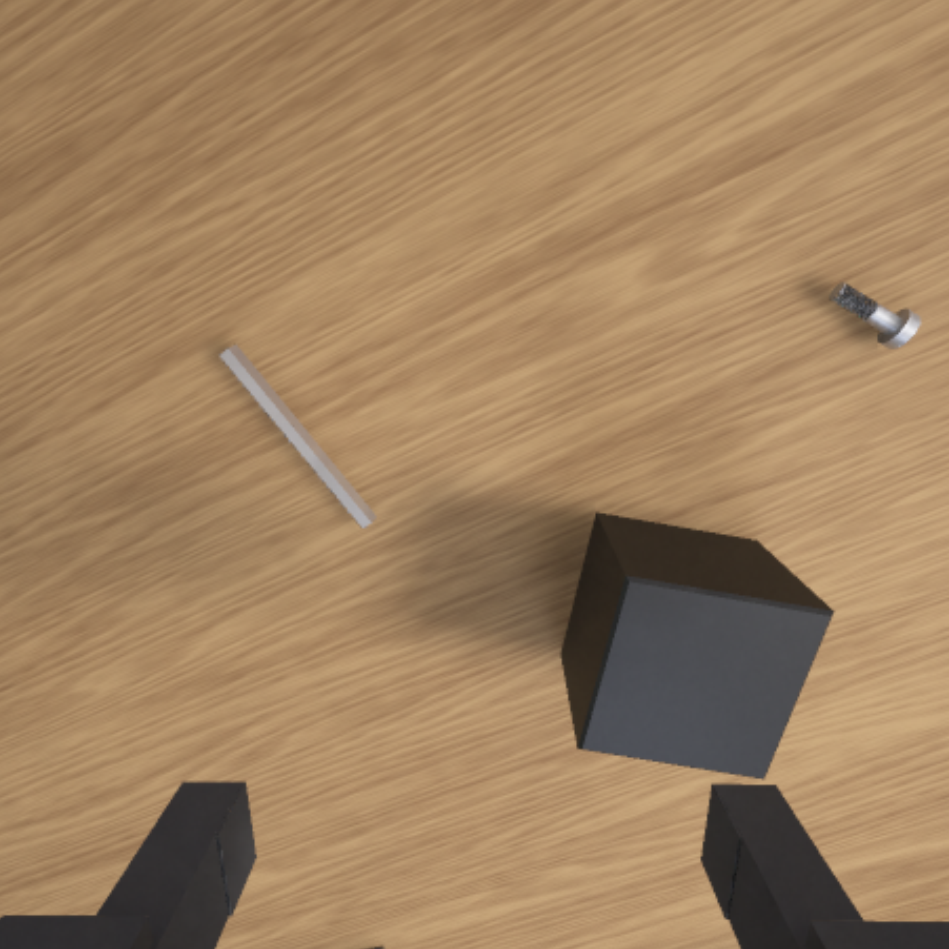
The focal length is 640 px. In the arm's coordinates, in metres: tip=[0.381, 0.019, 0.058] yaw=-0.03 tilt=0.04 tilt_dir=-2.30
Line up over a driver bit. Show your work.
Driver bit: at (297, 434)
Where the gripper would land: (486, 600)
Error right in the picture ≈ -0.064 m
Error up in the picture ≈ 0.063 m
Picture right, in the arm's axes = (cos(yaw), sin(yaw)) = (cos(-0.03), sin(-0.03)) = (1.000, -0.030)
Picture up, in the arm's axes = (-sin(yaw), cos(yaw)) = (0.030, 1.000)
Move = error right × picture right + error up × picture up = -0.064 × (1.000, -0.030) + 0.063 × (0.030, 1.000) = (-0.062, 0.065) m
Target = tip + move = (0.381, 0.019) + (-0.062, 0.065) = (0.319, 0.084) m
Distance to move = √((-0.062)² + 0.065²) = 0.090 m
Lined up already (within 0.02 m)? 0.090 ≥ 0.02, so no
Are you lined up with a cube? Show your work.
Cube: at (687, 647)
Where the gripper would land: (486, 600)
Error right in the picture ≈ 0.057 m
Error up in the picture ≈ 0.015 m, after correcting for the viewing angle (in raw pixels, the point is below the landing spot)
Picture right, in the arm's axes = (cos(yaw), sin(yaw)) = (cos(-0.03), sin(-0.03)) = (1.000, -0.030)
Picture up, in the arm's axes = (-sin(yaw), cos(yaw)) = (0.030, 1.000)
Move = error right × picture right + error up × picture up = 0.057 × (1.000, -0.030) + 0.015 × (0.030, 1.000) = (0.057, 0.013) m
Target = tip + move = (0.381, 0.019) + (0.057, 0.013) = (0.438, 0.032) m
Distance to move = √(0.057² + 0.013²) = 0.058 m
Lined up (within 0.02 m)? 0.058 ≥ 0.02, so no
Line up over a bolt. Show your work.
Bolt: at (878, 316)
Where the gripper would land: (486, 600)
Error right in the picture ≈ 0.117 m
Error up in the picture ≈ 0.101 m
Picture right, in the arm's axes = (cos(yaw), sin(yaw)) = (cos(-0.03), sin(-0.03)) = (1.000, -0.030)
Picture up, in the arm's axes = (-sin(yaw), cos(yaw)) = (0.030, 1.000)
Move = error right × picture right + error up × picture up = 0.117 × (1.000, -0.030) + 0.101 × (0.030, 1.000) = (0.120, 0.097) m
Target = tip + move = (0.381, 0.019) + (0.120, 0.097) = (0.501, 0.116) m
Distance to move = √(0.120² + 0.097²) = 0.154 m
Lined up already (within 0.02 m)? 0.154 ≥ 0.02, so no
